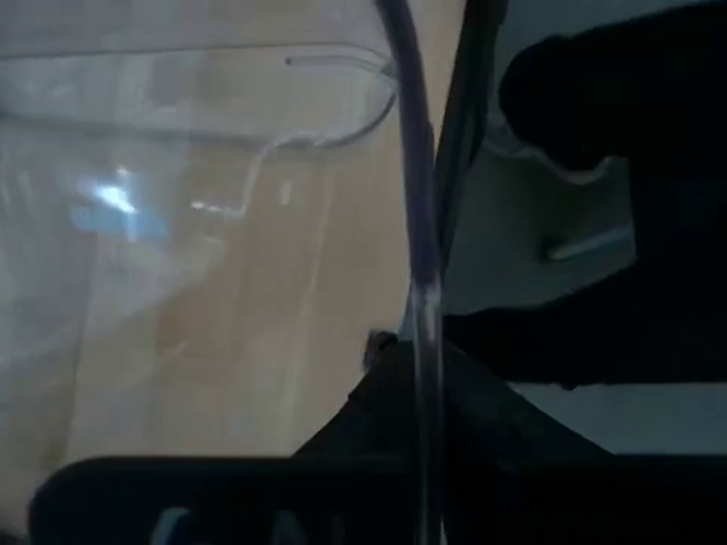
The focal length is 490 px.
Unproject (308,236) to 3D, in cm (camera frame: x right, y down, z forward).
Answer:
(-3.4, -2.3, 31.2)

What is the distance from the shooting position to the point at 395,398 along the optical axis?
74mm

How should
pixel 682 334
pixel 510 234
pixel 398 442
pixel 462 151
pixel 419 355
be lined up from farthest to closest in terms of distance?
pixel 510 234 > pixel 682 334 > pixel 462 151 > pixel 419 355 > pixel 398 442

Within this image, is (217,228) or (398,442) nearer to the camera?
(398,442)

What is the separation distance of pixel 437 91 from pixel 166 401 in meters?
0.263

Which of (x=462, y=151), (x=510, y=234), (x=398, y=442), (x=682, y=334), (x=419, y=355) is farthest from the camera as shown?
(x=510, y=234)

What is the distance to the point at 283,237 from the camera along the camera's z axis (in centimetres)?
31.2

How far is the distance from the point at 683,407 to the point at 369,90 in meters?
1.282

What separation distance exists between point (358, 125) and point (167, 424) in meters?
0.230

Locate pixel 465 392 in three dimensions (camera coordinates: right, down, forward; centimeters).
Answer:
(1.6, 1.9, 7.6)

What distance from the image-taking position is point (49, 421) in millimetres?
323

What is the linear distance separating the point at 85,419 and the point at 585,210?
3.774 feet

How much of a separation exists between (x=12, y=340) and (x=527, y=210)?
1.090 meters

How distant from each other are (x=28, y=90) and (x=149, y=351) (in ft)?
0.575

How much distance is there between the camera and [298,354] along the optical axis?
1.051 feet

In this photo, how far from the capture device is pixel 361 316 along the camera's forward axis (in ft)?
1.037

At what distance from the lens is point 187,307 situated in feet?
1.040

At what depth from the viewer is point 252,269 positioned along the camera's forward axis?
12.37 inches

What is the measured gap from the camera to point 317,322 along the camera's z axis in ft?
1.041

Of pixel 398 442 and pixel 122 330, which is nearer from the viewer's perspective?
pixel 398 442

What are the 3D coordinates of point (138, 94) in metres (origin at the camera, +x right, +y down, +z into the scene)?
(-0.137, -0.108, 0.304)

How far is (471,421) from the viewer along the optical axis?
6.8cm

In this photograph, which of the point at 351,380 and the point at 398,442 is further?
the point at 351,380
